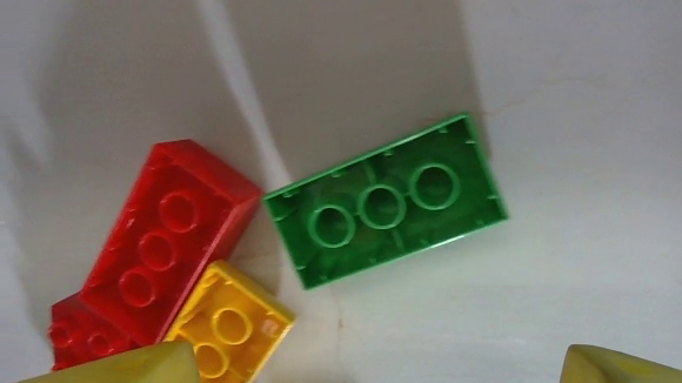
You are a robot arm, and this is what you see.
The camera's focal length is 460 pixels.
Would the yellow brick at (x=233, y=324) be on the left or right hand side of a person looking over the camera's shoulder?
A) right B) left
B
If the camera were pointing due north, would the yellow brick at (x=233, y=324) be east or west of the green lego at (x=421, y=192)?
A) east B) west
B
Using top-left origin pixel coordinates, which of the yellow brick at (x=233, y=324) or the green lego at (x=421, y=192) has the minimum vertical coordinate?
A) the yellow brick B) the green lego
B
